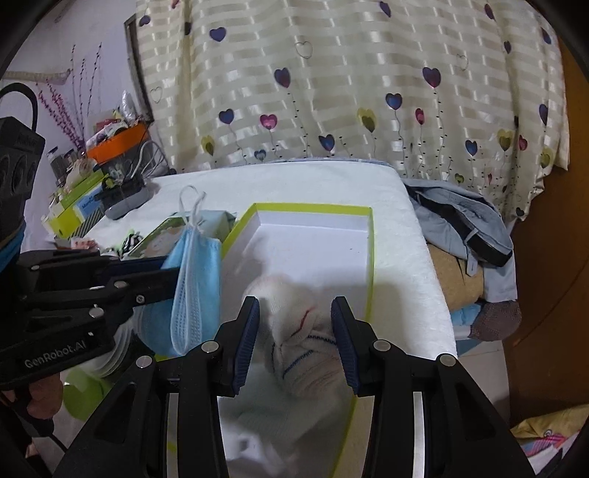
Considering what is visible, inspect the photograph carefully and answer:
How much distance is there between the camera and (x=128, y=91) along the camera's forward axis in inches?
22.80

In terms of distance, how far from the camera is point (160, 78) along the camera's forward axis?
17.16 inches

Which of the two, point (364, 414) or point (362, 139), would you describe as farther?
point (362, 139)

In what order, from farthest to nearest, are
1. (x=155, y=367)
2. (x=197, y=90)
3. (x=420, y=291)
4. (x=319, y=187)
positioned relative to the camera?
(x=197, y=90), (x=319, y=187), (x=420, y=291), (x=155, y=367)

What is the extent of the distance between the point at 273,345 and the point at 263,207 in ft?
0.688

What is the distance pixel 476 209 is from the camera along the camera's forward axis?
16.58 inches

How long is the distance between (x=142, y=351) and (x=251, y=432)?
4.57 inches

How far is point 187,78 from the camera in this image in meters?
0.479

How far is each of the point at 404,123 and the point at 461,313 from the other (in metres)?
0.527

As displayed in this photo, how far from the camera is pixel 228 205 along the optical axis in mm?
377

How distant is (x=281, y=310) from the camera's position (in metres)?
0.121

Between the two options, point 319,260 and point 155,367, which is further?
point 319,260

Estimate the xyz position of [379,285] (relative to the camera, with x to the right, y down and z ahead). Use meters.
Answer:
(0.086, 0.039, 0.211)

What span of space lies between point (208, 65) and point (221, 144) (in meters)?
0.261

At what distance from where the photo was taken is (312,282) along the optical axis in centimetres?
22.6

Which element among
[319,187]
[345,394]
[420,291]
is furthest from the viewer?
[319,187]

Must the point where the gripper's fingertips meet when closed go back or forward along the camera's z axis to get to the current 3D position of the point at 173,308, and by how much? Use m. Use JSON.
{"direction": "back", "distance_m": 0.018}

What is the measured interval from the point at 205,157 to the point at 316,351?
694 millimetres

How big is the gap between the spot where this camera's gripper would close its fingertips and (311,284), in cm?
9.8

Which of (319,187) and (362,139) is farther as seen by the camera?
(362,139)

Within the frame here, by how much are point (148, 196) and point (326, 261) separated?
1.635ft

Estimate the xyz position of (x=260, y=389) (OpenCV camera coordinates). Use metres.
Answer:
(-0.026, 0.112, 0.150)

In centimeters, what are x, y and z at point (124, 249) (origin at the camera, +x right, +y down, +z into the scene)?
(-27.2, 0.6, 29.2)

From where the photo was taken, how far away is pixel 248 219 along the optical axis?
0.935ft

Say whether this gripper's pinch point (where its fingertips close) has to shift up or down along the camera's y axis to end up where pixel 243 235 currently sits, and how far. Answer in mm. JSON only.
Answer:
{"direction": "up", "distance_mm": 50}

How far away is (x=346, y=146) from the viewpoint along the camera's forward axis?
58.2cm

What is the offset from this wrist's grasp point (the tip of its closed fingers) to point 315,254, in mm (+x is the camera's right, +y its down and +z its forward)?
(25, -27, 127)
